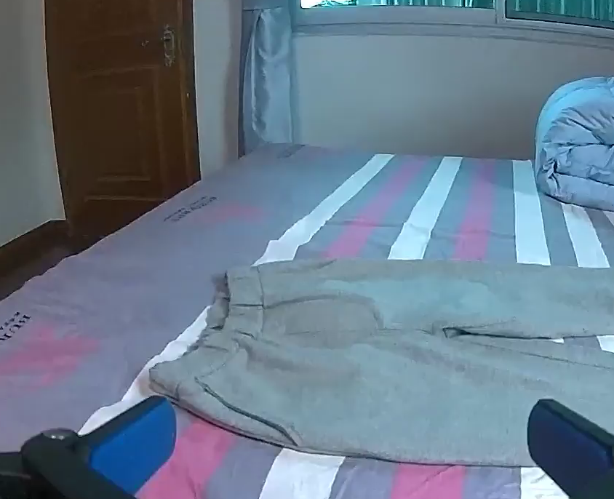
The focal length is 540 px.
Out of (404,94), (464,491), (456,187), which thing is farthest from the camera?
(404,94)

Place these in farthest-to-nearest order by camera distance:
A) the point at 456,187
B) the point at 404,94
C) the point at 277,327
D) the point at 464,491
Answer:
1. the point at 404,94
2. the point at 456,187
3. the point at 277,327
4. the point at 464,491

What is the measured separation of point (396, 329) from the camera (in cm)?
61.4

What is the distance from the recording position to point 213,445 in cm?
44.3

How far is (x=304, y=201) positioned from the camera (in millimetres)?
1126

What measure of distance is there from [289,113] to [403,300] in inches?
57.91

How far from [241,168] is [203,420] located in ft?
3.34

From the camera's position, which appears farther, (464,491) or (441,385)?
(441,385)

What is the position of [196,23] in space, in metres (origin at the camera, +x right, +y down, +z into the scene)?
(-0.456, -0.908, 2.011)

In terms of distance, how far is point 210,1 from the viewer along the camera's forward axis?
1.97m

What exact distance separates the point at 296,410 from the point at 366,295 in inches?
10.34

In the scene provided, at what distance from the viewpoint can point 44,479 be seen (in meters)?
0.08

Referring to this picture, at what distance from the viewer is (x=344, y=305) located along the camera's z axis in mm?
682

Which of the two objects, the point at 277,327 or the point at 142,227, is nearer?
the point at 277,327

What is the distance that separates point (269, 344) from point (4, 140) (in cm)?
205.0

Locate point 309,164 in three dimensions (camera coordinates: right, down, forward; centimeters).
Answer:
(0.5, -22.6, 143.2)

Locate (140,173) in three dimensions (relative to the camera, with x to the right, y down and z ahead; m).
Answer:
(-0.724, -0.332, 2.249)

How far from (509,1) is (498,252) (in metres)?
1.45

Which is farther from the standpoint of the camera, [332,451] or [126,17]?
[126,17]

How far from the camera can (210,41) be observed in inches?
79.37

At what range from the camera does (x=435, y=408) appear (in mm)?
476

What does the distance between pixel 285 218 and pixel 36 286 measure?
471mm

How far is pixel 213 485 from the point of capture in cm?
39.9
